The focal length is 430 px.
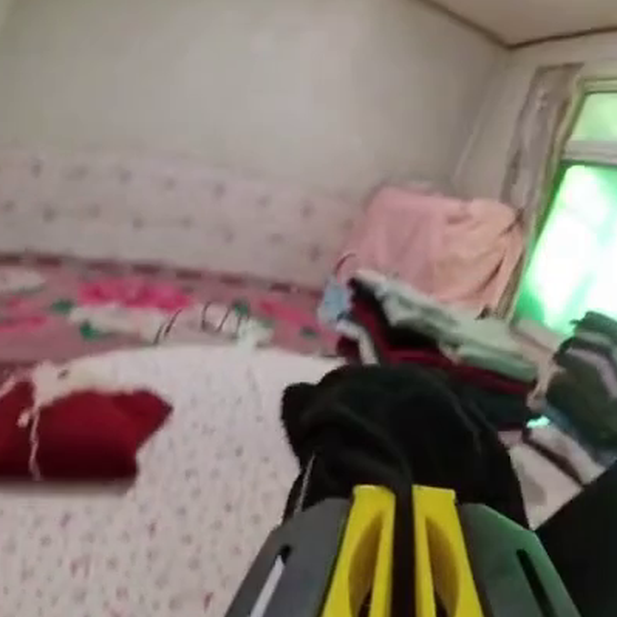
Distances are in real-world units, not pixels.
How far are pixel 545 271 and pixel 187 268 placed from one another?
2.00 metres

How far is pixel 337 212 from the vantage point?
279.3 cm

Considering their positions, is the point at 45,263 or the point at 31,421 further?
the point at 45,263

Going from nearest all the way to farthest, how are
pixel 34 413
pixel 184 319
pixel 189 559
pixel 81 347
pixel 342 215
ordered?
pixel 189 559, pixel 34 413, pixel 81 347, pixel 184 319, pixel 342 215

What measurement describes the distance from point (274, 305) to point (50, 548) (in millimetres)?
1794

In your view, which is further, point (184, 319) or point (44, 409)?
point (184, 319)

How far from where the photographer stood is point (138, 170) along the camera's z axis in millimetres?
2493

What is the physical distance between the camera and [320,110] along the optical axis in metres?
2.64

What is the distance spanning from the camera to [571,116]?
210.6cm

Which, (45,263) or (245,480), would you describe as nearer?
(245,480)

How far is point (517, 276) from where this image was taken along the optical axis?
6.729 ft

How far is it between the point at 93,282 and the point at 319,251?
4.434 ft

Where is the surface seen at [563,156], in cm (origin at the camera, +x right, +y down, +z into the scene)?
(127.9, -93.0, 214.3)

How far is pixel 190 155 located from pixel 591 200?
7.007 ft

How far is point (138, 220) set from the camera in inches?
100.04

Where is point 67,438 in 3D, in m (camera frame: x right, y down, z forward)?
(-0.302, 0.130, 0.491)

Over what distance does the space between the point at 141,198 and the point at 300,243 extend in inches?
38.16

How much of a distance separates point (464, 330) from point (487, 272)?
4.722 feet

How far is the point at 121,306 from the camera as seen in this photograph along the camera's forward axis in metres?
1.60

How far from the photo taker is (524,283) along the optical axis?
219.4cm

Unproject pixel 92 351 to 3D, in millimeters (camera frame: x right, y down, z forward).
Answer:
(-567, 72, 1111)

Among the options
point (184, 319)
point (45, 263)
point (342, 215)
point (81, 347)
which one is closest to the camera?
point (81, 347)

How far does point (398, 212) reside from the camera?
7.838 ft
